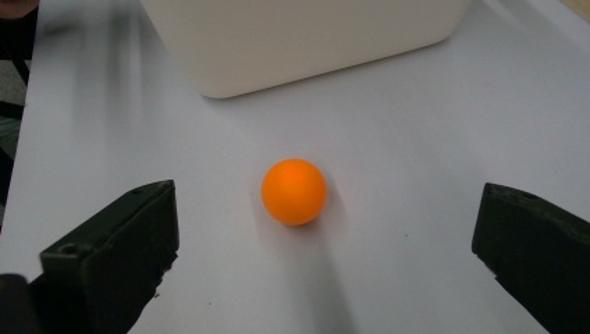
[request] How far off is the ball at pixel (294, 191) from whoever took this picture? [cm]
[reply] 16.9 centimetres
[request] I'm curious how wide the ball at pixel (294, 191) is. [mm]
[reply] 38 millimetres
